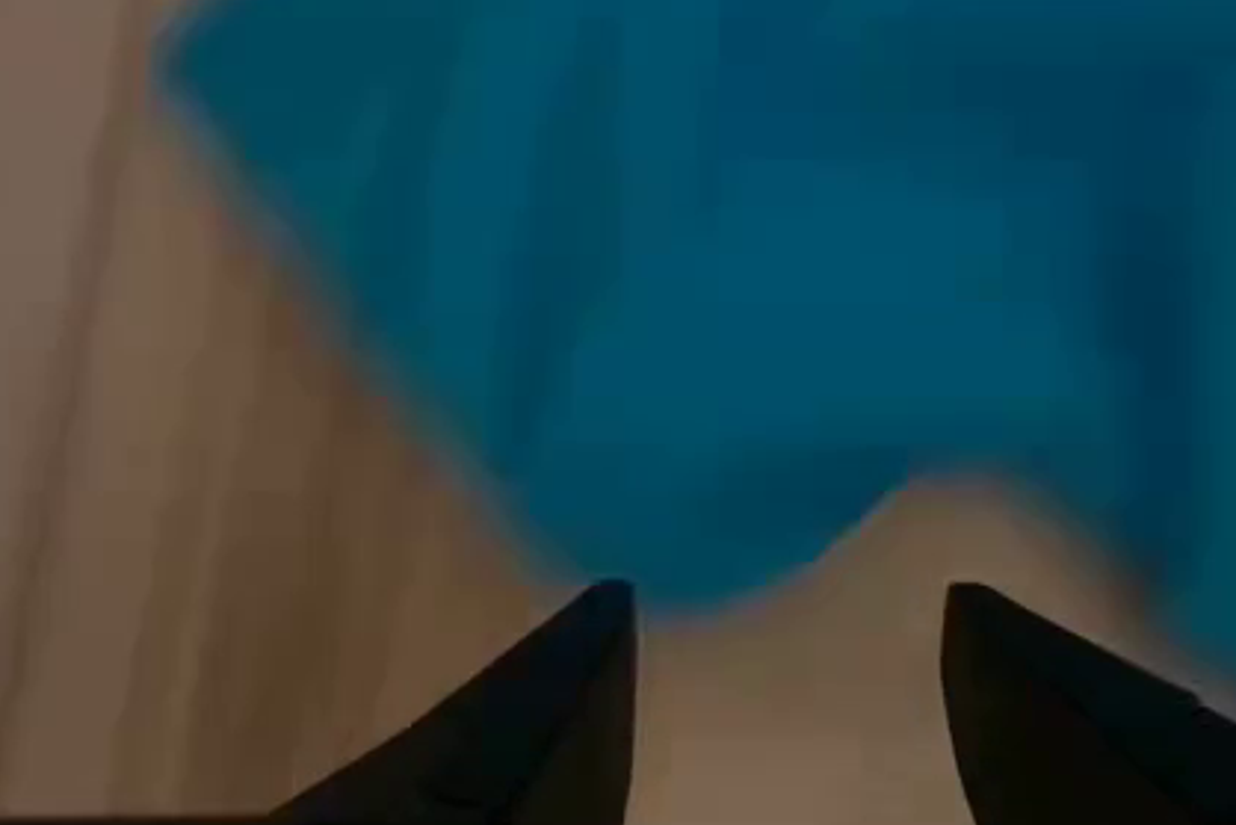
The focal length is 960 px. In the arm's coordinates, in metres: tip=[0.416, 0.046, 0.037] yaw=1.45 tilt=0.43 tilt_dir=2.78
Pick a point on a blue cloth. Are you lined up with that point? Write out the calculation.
Blue cloth: at (1142, 214)
Where the gripper would land: (769, 608)
Gap right in the picture ≈ 0.058 m
Gap up in the picture ≈ 0.060 m
Picture right, in the arm's axes = (cos(yaw), sin(yaw)) = (cos(1.45), sin(1.45)) = (0.121, 0.993)
Picture up, in the arm's axes = (-sin(yaw), cos(yaw)) = (-0.993, 0.121)
Move = gap right × picture right + gap up × picture up = 0.058 × (0.121, 0.993) + 0.060 × (-0.993, 0.121) = (-0.053, 0.065) m
Target = tip + move = (0.416, 0.046) + (-0.053, 0.065) = (0.363, 0.111) m
Length of the move = √((-0.053)² + 0.065²) = 0.084 m
Lined up (within 0.02 m)? 0.084 ≥ 0.02, so no
